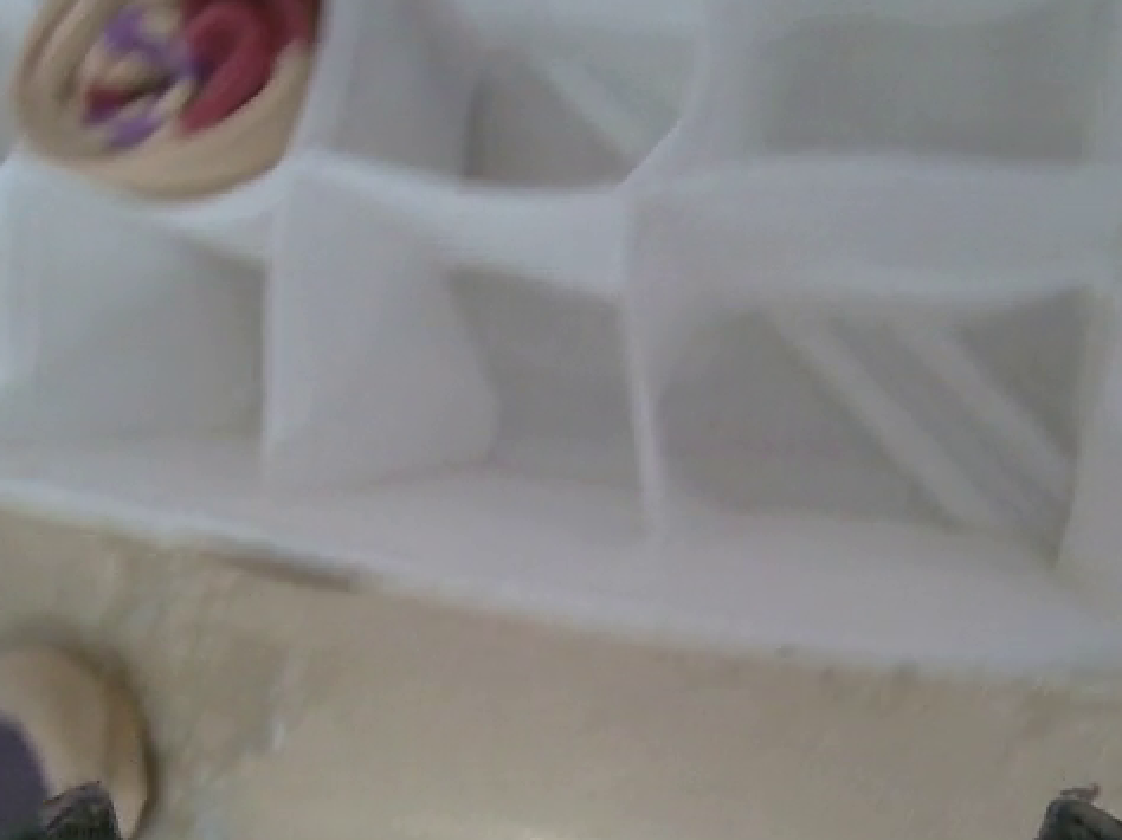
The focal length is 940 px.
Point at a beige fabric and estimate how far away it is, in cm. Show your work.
Pixel: (76, 718)
Edge pixels: (19, 649), (143, 813)
Size in the image = sqrt((143 - 19)**2 + (813 - 649)**2) = 206 px
Actual size ~ 7.0 cm
Distance = focal length * actual size / size in the image = 940 * 7.0 / 206 = 31.9 cm
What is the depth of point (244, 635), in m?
0.293
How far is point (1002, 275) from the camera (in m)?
0.222
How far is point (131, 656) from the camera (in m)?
0.308
